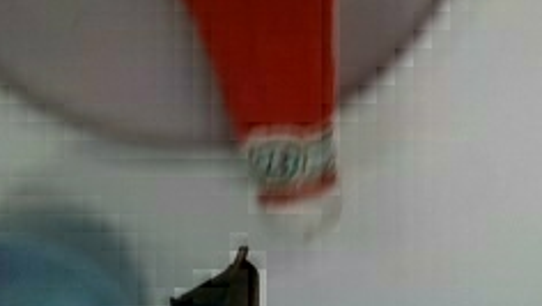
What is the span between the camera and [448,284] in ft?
0.939

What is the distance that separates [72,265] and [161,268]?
0.038 metres

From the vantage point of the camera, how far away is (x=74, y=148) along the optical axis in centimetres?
30.8

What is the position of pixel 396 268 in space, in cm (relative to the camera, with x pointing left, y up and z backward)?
(-5.1, -4.7, -28.9)

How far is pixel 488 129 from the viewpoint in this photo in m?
0.298

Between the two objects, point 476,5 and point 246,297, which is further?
point 476,5

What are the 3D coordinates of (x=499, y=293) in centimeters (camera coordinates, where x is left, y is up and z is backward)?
(-9.2, -5.6, -28.4)

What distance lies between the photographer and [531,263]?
0.286m

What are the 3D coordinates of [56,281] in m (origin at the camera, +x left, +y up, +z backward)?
(0.090, -0.054, -0.300)

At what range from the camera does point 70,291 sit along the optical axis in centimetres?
30.0

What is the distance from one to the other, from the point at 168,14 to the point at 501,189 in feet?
0.516

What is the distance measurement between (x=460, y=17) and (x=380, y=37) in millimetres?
39

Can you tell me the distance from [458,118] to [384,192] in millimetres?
45

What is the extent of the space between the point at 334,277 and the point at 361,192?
3.7cm

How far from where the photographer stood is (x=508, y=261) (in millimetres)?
287

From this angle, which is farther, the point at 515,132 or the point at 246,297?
the point at 515,132

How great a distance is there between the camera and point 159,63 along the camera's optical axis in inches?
11.82

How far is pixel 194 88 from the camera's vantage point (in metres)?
0.299

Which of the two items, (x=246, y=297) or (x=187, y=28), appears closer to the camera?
(x=246, y=297)

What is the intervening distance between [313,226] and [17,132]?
135mm

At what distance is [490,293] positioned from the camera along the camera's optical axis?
28.5cm
